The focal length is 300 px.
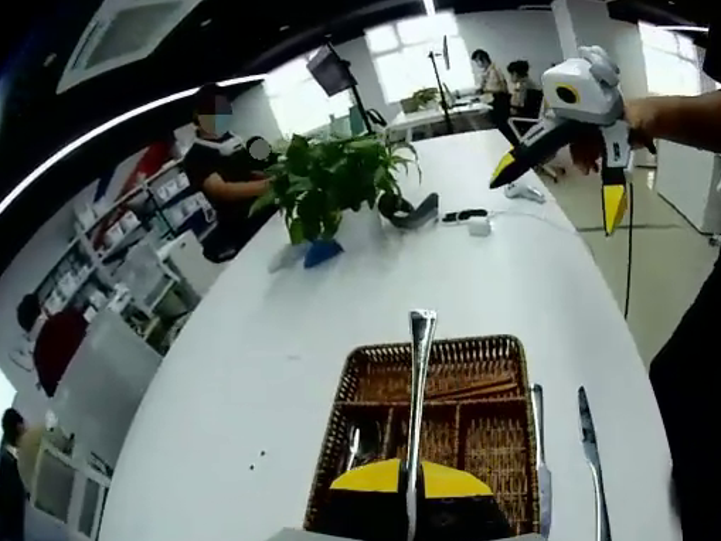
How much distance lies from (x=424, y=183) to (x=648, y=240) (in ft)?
5.523

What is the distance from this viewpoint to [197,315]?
36.54 inches

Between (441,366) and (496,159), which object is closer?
(441,366)

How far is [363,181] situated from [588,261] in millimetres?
496

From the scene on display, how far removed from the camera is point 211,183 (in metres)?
1.245

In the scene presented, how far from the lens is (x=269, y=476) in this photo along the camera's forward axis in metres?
0.362

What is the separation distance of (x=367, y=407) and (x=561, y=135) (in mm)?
410

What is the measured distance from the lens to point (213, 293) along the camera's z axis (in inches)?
39.34

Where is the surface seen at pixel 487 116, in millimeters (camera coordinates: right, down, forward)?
(1278, -1737, 2746)

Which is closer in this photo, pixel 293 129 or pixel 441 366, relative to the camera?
pixel 441 366

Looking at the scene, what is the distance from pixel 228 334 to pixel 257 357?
178 mm

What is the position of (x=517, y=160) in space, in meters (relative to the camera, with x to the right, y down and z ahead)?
(0.171, -0.133, 0.292)

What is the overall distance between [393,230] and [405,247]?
11.6cm

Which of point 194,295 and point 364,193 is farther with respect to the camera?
point 194,295

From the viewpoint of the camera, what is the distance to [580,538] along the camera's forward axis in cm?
14.4

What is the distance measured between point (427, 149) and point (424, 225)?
926 millimetres

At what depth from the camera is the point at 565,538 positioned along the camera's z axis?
152mm

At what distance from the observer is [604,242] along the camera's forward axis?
1.466 metres

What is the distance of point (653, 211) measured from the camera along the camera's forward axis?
1.494m

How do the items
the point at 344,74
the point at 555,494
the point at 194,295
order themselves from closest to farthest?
the point at 555,494
the point at 344,74
the point at 194,295

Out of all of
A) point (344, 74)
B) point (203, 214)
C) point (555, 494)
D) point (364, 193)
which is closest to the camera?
point (555, 494)

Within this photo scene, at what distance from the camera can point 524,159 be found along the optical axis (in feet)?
0.946

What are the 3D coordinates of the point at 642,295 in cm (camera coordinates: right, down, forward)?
(146.9, 6.3, 105.6)
